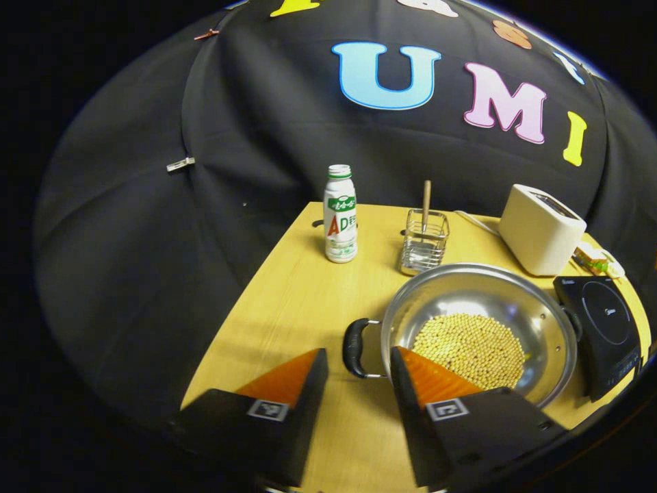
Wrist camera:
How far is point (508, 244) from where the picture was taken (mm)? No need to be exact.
423
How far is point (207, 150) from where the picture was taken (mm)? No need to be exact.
552
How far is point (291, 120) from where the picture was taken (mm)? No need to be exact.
569
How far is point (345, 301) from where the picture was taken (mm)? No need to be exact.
336
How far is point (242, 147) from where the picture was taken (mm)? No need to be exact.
602
